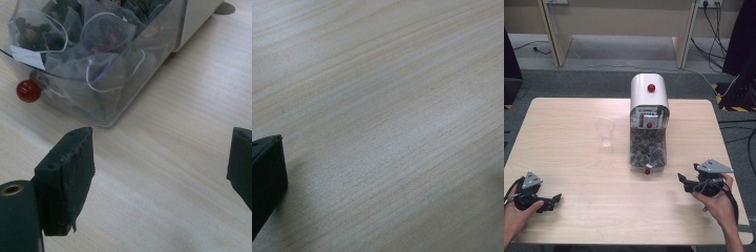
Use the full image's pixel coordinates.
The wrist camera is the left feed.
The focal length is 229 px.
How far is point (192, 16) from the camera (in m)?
0.228
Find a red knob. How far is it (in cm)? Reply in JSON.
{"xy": [28, 90], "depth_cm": 17.1}
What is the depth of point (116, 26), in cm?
16.7
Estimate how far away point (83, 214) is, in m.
0.149
